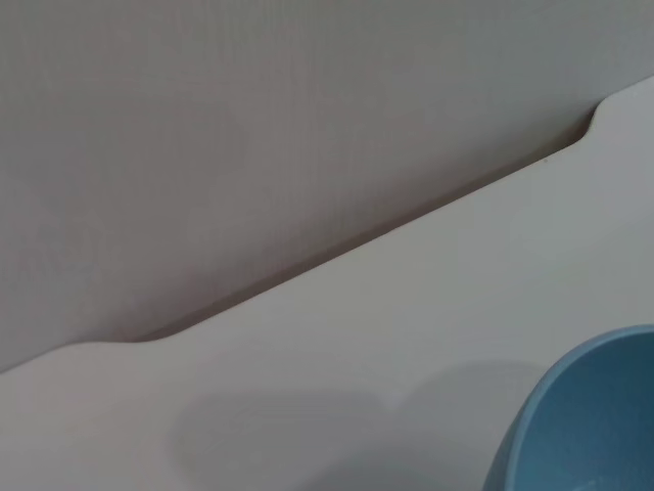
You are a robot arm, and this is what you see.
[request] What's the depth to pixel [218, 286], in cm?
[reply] 37.1cm.
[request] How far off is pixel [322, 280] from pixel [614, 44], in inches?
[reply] 9.9in.
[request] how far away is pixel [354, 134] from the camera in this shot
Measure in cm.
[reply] 33.9cm.
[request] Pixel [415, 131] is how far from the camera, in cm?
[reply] 36.6cm.
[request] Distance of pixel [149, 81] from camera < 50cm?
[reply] Yes.
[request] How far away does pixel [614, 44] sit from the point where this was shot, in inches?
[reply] 16.3in.
